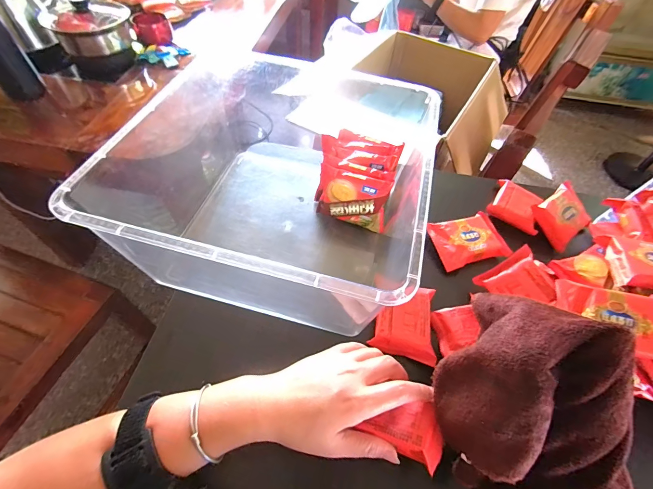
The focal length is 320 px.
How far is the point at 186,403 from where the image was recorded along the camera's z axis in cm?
25.9

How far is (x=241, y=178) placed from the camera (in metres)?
0.490

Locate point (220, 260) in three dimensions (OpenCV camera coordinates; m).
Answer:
(-0.078, 0.012, 0.238)

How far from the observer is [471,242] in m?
0.415

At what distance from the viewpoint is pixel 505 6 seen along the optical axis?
1040 millimetres

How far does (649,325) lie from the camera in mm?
305

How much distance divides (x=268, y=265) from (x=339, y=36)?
1500mm

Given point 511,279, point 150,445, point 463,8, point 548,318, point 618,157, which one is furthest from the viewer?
point 618,157

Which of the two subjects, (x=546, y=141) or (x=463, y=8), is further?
(x=546, y=141)

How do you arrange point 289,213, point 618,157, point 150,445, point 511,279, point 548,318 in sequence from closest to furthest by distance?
point 548,318, point 150,445, point 511,279, point 289,213, point 618,157

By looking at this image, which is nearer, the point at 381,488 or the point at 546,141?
the point at 381,488

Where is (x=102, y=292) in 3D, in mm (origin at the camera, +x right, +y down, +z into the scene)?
(-517, 111, 745)

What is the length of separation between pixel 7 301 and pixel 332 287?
93.6 centimetres

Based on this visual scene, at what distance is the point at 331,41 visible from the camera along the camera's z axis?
4.593 feet

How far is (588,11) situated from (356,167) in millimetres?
1337

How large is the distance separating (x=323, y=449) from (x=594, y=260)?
1.170 ft

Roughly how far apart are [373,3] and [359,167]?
3.537ft

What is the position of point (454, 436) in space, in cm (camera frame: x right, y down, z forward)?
(10.3, 15.4, 25.8)

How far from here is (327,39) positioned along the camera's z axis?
139.2 cm

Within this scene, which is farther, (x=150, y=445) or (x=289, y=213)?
(x=289, y=213)

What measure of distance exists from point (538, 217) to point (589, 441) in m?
0.316

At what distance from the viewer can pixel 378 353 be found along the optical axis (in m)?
0.298

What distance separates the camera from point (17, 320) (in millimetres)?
732
